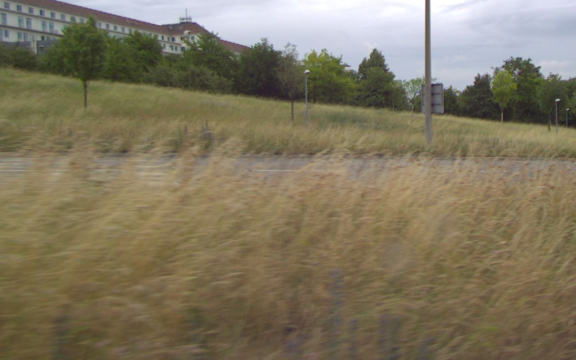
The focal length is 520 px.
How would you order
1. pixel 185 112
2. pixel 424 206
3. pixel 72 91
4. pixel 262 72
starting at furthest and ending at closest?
pixel 262 72
pixel 72 91
pixel 185 112
pixel 424 206

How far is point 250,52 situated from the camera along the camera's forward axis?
244ft

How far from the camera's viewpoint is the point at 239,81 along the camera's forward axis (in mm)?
79522

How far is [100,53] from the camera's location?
99.7 feet

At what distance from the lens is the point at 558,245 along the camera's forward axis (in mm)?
4841

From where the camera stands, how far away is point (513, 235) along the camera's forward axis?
4.53 metres

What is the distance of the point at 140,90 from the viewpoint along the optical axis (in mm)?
42937

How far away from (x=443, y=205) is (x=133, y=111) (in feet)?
102

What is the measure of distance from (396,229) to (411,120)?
1577 inches

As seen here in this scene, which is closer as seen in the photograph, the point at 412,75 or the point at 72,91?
the point at 72,91

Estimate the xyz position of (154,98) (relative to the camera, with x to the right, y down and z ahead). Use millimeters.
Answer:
(-9715, -5822, 39299)

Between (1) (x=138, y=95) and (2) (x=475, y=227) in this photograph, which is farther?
(1) (x=138, y=95)

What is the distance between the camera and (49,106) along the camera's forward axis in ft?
102

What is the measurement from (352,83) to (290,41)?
137ft

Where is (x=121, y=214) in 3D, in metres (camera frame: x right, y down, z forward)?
(-1.07, 0.21, 3.57)

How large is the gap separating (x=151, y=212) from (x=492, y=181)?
3227mm

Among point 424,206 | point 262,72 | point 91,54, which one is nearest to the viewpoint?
point 424,206

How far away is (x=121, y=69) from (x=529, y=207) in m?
73.5

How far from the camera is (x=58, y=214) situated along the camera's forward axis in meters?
3.82

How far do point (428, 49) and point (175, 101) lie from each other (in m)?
18.7

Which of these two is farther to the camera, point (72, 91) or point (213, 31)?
point (213, 31)

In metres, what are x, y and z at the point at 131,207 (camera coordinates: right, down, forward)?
(-1.09, 0.18, 3.85)

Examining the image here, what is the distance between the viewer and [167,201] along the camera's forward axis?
381 centimetres
